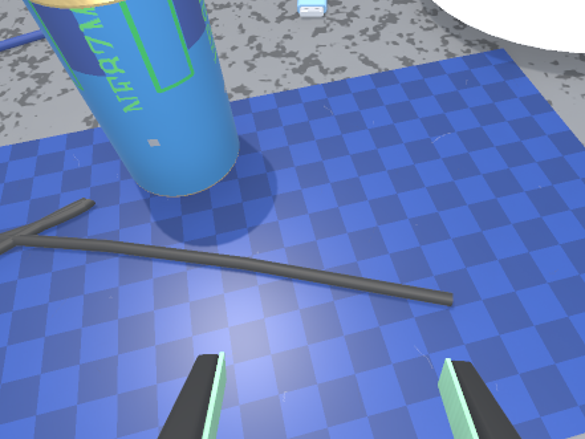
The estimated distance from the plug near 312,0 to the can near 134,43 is 21 centimetres.
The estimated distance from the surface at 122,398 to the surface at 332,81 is 22 centimetres.
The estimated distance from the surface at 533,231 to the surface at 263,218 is 14 centimetres.
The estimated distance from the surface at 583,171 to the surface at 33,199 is 31 centimetres.
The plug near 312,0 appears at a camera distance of 32 centimetres.
